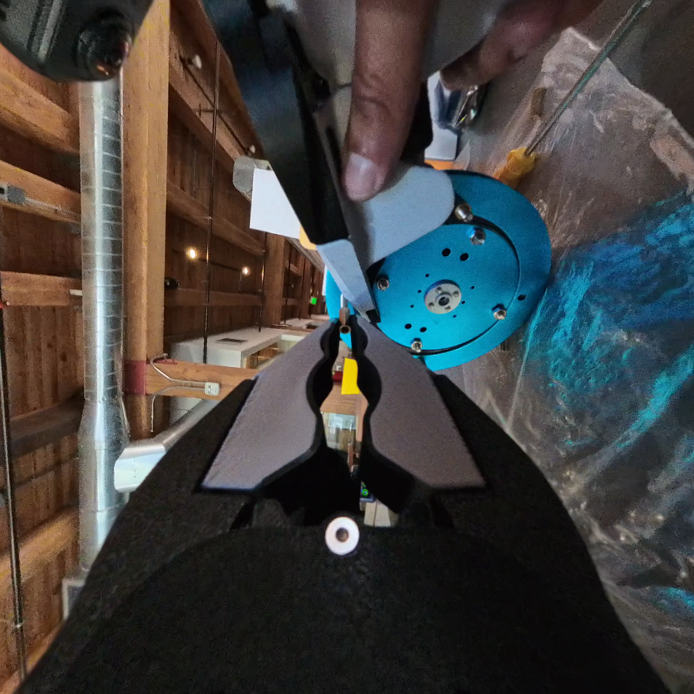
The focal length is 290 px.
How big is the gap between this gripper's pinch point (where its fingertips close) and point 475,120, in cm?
28.5

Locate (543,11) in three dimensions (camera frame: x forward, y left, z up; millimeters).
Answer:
(82, -56, 95)

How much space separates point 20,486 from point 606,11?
3.953m

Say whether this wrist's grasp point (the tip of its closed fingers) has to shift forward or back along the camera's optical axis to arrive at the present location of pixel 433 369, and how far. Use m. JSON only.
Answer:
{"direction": "forward", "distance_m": 0.045}

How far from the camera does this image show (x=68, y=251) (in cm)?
265.9

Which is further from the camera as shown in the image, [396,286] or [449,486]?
[396,286]

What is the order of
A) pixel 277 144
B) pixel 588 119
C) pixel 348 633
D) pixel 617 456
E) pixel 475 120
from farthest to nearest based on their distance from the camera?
pixel 475 120, pixel 588 119, pixel 617 456, pixel 277 144, pixel 348 633

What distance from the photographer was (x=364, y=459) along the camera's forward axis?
0.249 feet

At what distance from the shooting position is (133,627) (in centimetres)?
4.1

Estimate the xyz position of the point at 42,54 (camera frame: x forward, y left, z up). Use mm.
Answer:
(95, 100, 96)

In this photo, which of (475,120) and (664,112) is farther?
(475,120)

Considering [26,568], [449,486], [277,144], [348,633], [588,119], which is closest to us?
[348,633]

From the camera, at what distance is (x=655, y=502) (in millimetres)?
94

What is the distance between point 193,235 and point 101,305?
2713mm

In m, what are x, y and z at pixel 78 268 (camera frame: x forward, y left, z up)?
(2.780, 2.563, 0.754)

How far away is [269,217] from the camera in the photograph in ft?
4.272

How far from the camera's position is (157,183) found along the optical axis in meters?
2.728

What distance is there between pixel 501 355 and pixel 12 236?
3463 mm

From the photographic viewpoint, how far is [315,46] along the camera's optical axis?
0.086 meters

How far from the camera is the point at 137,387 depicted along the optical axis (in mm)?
2866

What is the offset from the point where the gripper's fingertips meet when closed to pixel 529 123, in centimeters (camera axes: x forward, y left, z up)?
(4.1, -12.1, 13.4)

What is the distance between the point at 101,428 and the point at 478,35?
331.2 centimetres

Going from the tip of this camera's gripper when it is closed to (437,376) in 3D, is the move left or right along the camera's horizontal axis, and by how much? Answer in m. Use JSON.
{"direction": "right", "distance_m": 0.030}

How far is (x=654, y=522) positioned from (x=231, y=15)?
189mm

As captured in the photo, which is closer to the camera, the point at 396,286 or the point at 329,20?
the point at 329,20

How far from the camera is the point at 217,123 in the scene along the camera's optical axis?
14.090 ft

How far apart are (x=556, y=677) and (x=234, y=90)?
20.956 feet
